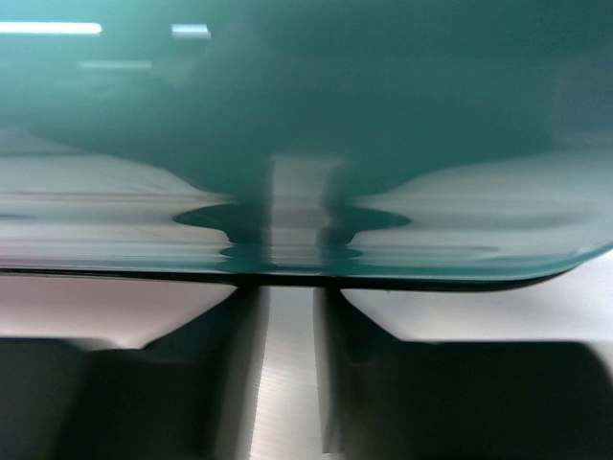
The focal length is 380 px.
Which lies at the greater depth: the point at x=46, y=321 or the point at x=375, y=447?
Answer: point at x=46, y=321
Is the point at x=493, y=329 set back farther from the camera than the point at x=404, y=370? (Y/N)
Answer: Y
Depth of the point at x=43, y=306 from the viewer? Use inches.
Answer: 10.0
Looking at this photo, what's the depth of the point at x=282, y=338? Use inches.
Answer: 9.4
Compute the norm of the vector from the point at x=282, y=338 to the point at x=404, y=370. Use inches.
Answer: 8.1
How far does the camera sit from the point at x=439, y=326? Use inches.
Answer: 9.2
